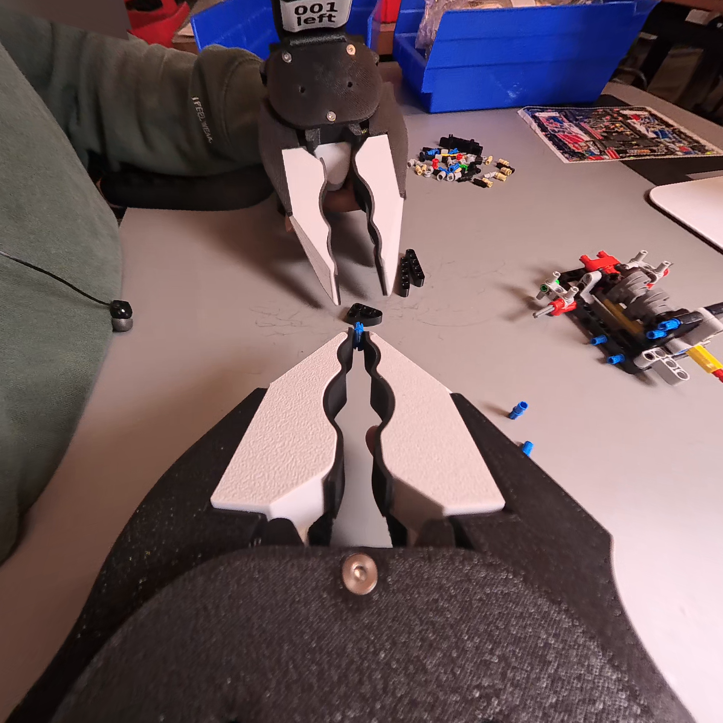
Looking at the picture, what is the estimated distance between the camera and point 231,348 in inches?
8.35

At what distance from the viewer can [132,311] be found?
0.722 ft

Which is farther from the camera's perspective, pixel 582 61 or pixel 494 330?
pixel 582 61

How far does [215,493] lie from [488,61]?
1.905 ft

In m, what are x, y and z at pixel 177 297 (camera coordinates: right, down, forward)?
(-0.145, -0.051, 0.240)

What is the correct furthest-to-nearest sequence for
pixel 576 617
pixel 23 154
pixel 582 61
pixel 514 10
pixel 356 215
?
pixel 582 61
pixel 514 10
pixel 356 215
pixel 23 154
pixel 576 617

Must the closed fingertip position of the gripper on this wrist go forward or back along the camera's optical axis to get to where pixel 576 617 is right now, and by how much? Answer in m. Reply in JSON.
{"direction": "back", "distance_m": 0.108}

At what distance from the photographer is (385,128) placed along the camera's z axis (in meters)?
0.20

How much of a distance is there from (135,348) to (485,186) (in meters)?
0.36

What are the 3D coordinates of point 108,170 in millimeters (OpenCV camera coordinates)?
(-262, -198, 314)

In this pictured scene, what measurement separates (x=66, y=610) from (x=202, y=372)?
124 mm

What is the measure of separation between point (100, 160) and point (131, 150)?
47 millimetres

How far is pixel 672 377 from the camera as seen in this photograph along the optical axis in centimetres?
18.0

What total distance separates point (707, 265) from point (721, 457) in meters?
0.19

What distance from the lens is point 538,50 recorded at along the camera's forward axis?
15.74 inches

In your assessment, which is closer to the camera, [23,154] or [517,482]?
[517,482]

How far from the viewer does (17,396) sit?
0.515 ft

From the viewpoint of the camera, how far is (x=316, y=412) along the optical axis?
0.09 m

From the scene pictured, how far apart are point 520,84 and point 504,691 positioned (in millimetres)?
625

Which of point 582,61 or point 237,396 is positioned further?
point 582,61

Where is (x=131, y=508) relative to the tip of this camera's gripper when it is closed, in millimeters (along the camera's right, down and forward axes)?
(-117, 89, 3)

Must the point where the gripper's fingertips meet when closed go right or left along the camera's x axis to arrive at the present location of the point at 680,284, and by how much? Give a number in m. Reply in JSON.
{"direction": "right", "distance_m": 0.255}

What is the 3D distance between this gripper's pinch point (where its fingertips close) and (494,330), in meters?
0.12

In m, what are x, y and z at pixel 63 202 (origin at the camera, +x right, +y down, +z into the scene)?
(-0.202, -0.108, 0.206)

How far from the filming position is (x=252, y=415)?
0.09 metres

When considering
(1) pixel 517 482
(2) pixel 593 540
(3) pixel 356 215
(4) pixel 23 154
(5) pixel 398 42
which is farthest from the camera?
(5) pixel 398 42

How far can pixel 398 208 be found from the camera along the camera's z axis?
0.20 m
